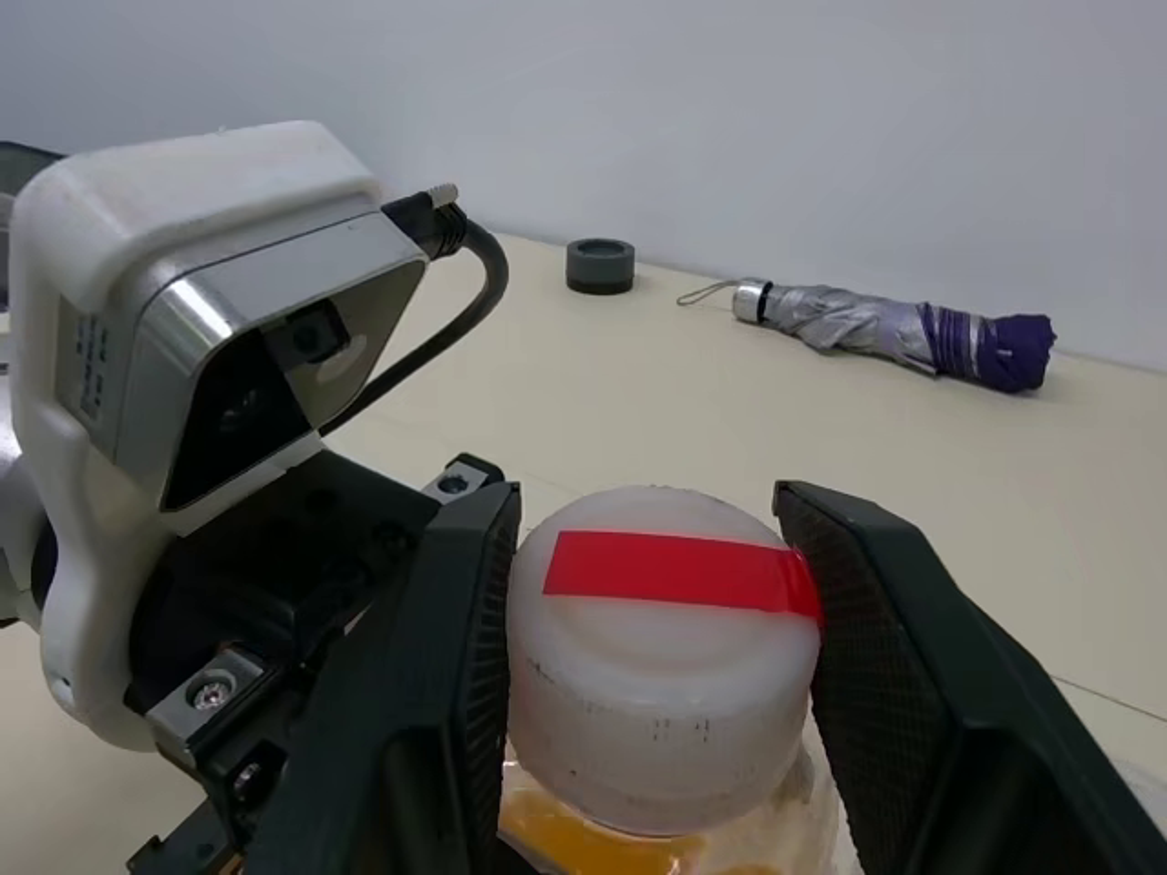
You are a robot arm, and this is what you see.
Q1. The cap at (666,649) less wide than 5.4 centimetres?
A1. yes

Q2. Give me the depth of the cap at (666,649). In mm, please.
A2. approximately 77 millimetres

